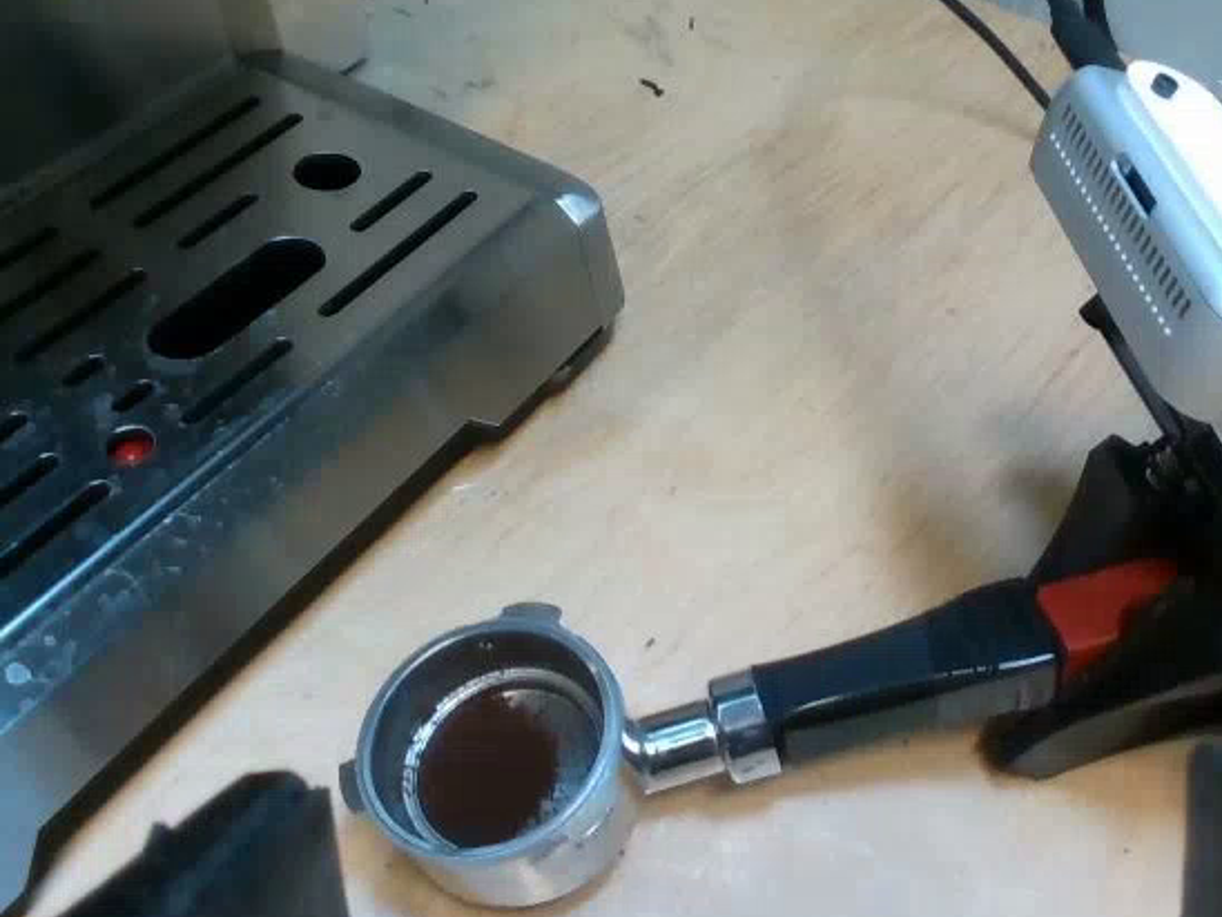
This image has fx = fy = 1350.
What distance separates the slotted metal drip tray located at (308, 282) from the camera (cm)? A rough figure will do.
Roughly 36 cm.
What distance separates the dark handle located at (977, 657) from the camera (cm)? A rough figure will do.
Roughly 31 cm.
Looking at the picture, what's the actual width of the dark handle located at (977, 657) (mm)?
Roughly 25 mm.
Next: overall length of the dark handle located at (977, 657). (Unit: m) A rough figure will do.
Roughly 0.07 m.
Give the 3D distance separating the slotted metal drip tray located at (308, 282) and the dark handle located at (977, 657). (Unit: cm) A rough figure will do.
Roughly 20 cm.
